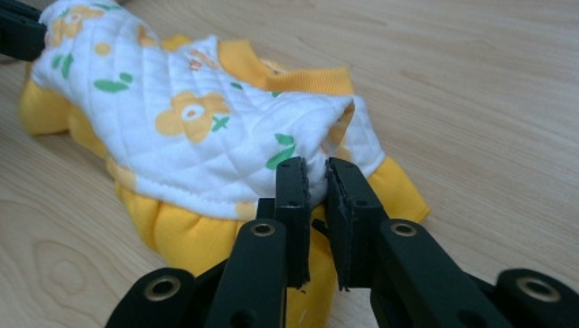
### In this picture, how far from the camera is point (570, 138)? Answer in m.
~0.166 m

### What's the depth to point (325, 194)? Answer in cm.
~10.1 cm

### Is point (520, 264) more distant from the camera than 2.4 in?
Yes

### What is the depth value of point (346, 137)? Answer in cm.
~13.0 cm

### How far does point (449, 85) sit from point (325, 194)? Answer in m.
~0.151 m

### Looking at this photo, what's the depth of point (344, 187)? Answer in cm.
~8.3 cm

